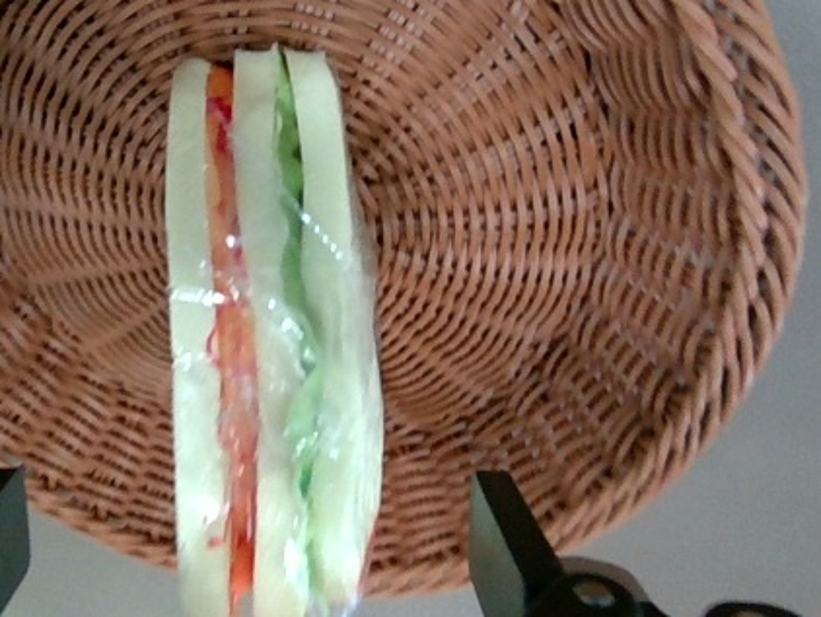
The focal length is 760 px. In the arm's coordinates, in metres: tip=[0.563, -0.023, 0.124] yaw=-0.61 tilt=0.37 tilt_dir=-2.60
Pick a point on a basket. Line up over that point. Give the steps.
Basket: pixel (619, 148)
Spot straight below the gripper: (278, 394)
Gap right in the image ≈ 0.091 m
Gap up in the image ≈ 0.038 m
Image right, in the arm's axes = (cos(yaw), sin(yaw)) = (cos(-0.61), sin(-0.61)) = (0.820, -0.573)
Image up, in the arm's axes = (-sin(yaw), cos(yaw)) = (0.573, 0.820)
Move = gap right × image right + gap up × image up = 0.091 × (0.820, -0.573) + 0.038 × (0.573, 0.820) = (0.096, -0.021) m
Goal = tip + move = (0.563, -0.023) + (0.096, -0.021) = (0.659, -0.044) m
Length of the move = √(0.096² + (-0.021)²) = 0.098 m
Lined up to begin with (within 0.02 m)? 0.098 ≥ 0.02, so no
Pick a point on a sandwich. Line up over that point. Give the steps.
Sandwich: pixel (267, 405)
Spot straight below the gripper: (278, 394)
Gap right in the image ≈ -0.003 m
Gap up in the image ≈ -0.003 m
Image right, in the arm's axes = (cos(yaw), sin(yaw)) = (cos(-0.61), sin(-0.61)) = (0.820, -0.573)
Image up, in the arm's axes = (-sin(yaw), cos(yaw)) = (0.573, 0.820)
Move = gap right × image right + gap up × image up = -0.003 × (0.820, -0.573) + (-0.003) × (0.573, 0.820) = (-0.004, -0.001) m
Goal = tip + move = (0.563, -0.023) + (-0.004, -0.001) = (0.559, -0.024) m
Length of the move = √((-0.004)² + (-0.001)²) = 0.004 m
Lined up to begin with (within 0.02 m)? 0.004 < 0.02, so yes
